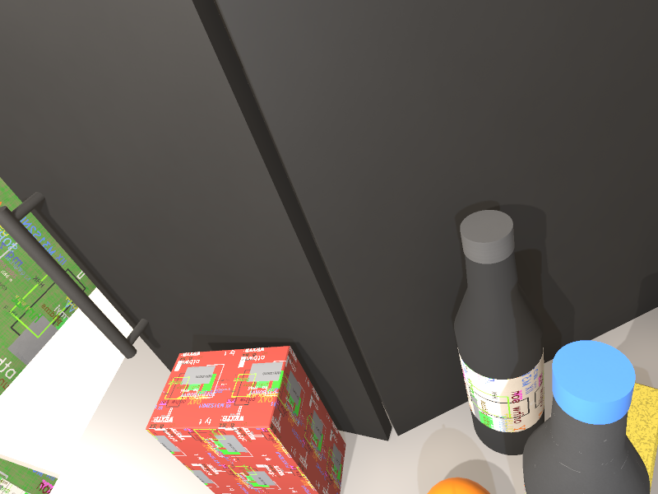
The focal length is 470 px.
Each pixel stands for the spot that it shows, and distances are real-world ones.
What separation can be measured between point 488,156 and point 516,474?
10.50 inches

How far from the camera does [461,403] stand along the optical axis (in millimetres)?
442

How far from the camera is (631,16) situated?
270 mm

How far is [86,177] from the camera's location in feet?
1.02

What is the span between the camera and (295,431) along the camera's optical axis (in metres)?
0.34

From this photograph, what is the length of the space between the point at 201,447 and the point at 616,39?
0.38 meters

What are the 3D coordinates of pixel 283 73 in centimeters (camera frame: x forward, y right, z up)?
(22.7, -2.2, 8.4)

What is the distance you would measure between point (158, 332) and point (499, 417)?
312 millimetres

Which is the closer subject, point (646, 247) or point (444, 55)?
point (444, 55)

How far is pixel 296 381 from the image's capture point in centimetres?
35.5

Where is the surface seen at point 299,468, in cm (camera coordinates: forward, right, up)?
(34.1, -2.1, -16.2)

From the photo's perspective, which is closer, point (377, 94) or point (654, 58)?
point (377, 94)

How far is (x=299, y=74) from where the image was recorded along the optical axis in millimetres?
229

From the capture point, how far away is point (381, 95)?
248 mm

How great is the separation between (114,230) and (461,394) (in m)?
0.33

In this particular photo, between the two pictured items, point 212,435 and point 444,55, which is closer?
point 444,55

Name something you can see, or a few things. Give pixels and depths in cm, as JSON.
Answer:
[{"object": "box", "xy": [249, 423], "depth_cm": 31.0}, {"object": "bottle", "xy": [498, 337], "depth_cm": 30.6}]

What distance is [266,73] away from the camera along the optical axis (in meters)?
0.22
